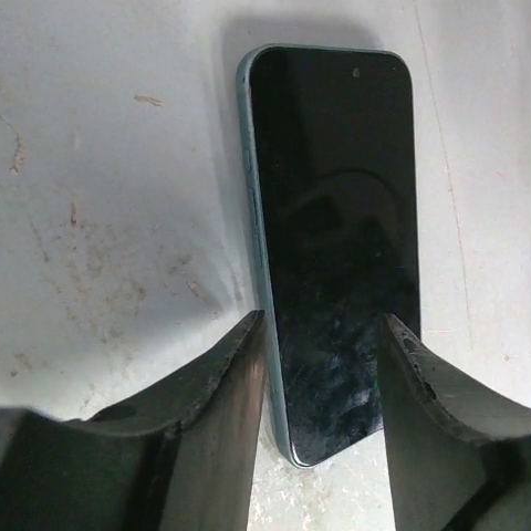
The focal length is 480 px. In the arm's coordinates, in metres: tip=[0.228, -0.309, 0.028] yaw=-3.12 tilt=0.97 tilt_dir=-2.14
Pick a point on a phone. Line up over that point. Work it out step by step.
Phone: pixel (325, 99)
Where the gripper would land: (289, 313)
Offset right in the picture ≈ 0.015 m
Offset up in the picture ≈ 0.073 m
Picture right, in the arm's axes = (cos(yaw), sin(yaw)) = (cos(-3.12), sin(-3.12)) = (-1.000, -0.022)
Picture up, in the arm's axes = (-sin(yaw), cos(yaw)) = (0.022, -1.000)
Move = offset right * picture right + offset up * picture up = 0.015 * (-1.000, -0.022) + 0.073 * (0.022, -1.000) = (-0.013, -0.073) m
Target = tip + move = (0.228, -0.309) + (-0.013, -0.073) = (0.215, -0.382) m
Distance to move = sqrt((-0.013)^2 + (-0.073)^2) = 0.074 m
Lined up to begin with (within 0.02 m)? 0.074 >= 0.02, so no
